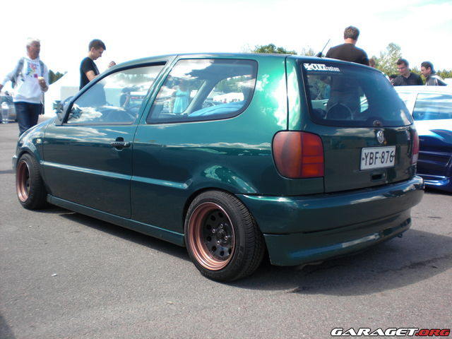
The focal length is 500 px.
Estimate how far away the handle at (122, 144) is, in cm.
321.5
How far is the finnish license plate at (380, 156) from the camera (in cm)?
282.7
